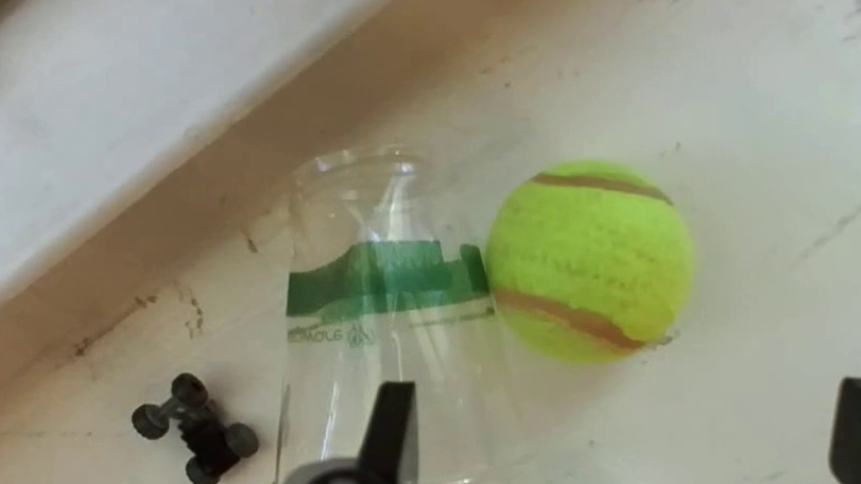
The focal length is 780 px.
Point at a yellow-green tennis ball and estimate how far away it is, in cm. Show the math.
Pixel: (590, 260)
Edge pixels: (495, 301), (683, 222)
Size in the image = √((683 − 495)² + (301 − 222)²) = 204 px
Actual size ≈ 5.8 cm
Distance from the camera = focal length × actual size ÷ size in the image = 780 × 5.8 ÷ 204 = 22.2 cm
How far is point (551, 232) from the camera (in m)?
0.21
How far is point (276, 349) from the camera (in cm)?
28.0
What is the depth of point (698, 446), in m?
0.28
